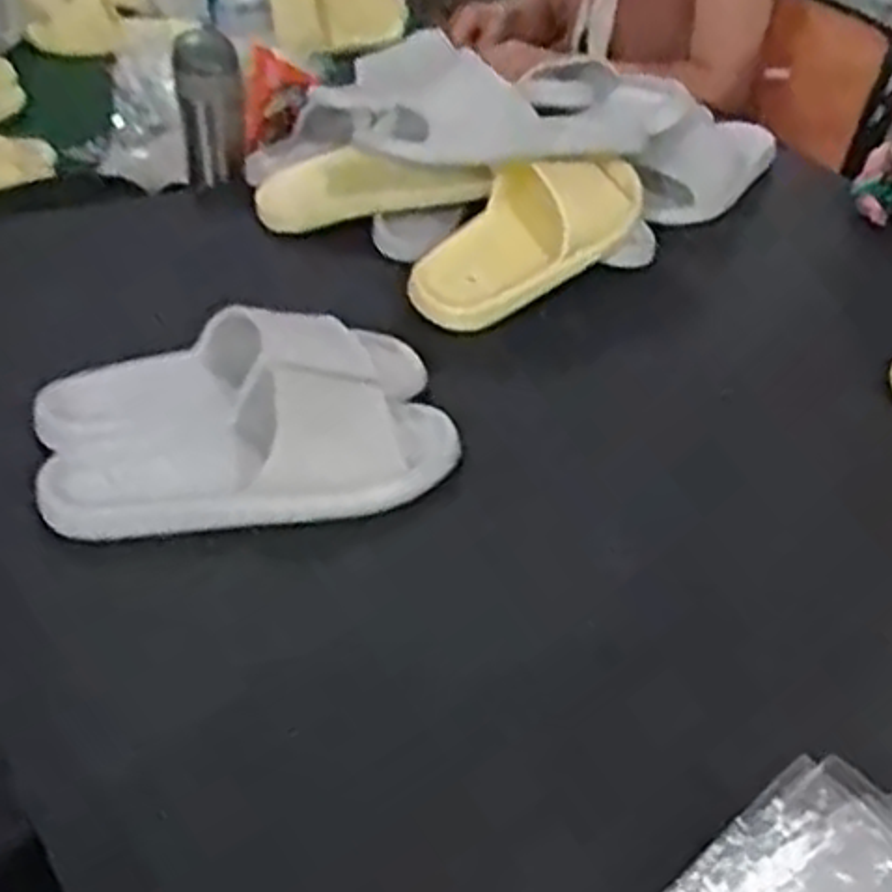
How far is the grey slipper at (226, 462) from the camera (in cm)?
75.3
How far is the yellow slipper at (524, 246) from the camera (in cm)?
99.0
